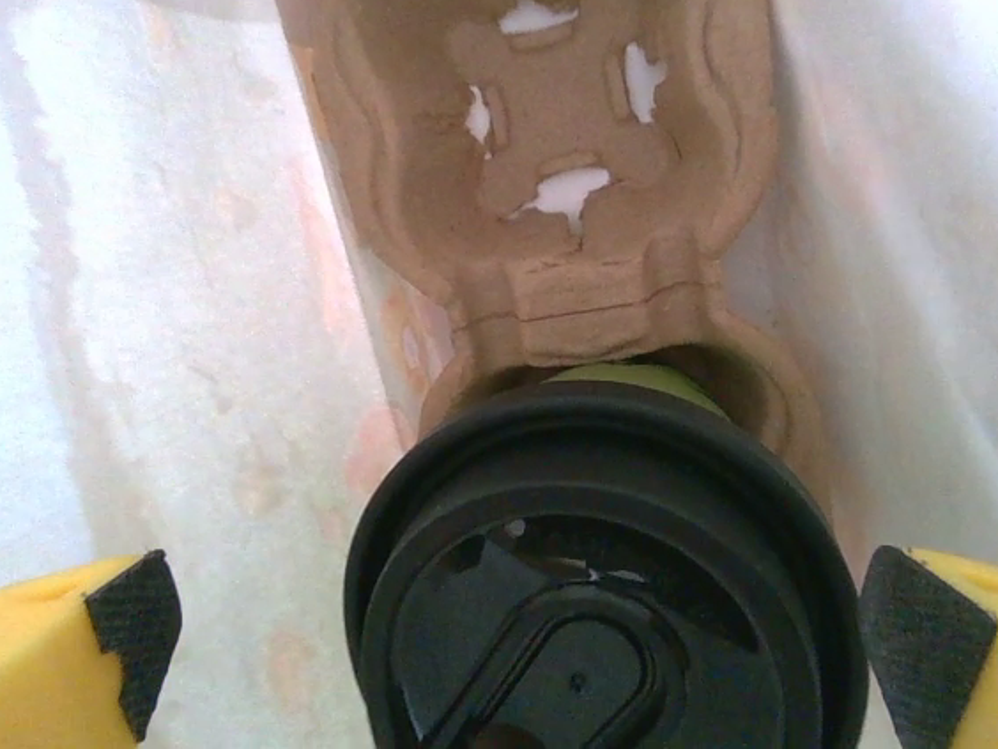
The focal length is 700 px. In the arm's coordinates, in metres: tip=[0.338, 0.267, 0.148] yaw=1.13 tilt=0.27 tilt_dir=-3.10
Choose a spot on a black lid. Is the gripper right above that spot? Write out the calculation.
Black lid: pixel (588, 567)
Going straight down, the gripper lands at: (530, 529)
Error right in the image: about 0.009 m
Error up in the image: about -0.006 m
Image right, in the arm's axes = (cos(yaw), sin(yaw)) = (cos(1.13), sin(1.13)) = (0.427, 0.904)
Image up, in the arm's axes = (-sin(yaw), cos(yaw)) = (-0.904, 0.427)
Move = error right * image right + error up * image up = 0.009 * (0.427, 0.904) + (-0.006) * (-0.904, 0.427) = (0.009, 0.006) m
Target = tip + move = (0.338, 0.267) + (0.009, 0.006) = (0.347, 0.273) m
Distance to move = sqrt(0.009^2 + 0.006^2) = 0.011 m
Lined up (within 0.02 m)? 0.011 < 0.02, so yes
